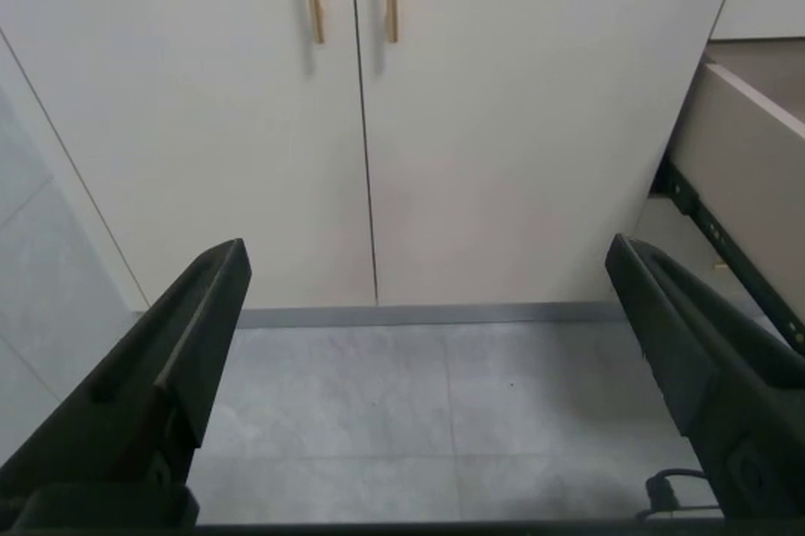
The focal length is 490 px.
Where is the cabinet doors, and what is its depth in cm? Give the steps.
Pixel: (516, 134)
Endpoints: (367, 152), (662, 152)
Size in the image = 662 − 367 = 295 px
True size ≈ 41.7 cm
Depth = focal length × true size / size in the image = 490 × 41.7 / 295 = 69.3 cm
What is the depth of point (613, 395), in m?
0.879
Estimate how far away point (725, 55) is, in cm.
60.7
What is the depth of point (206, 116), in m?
0.635
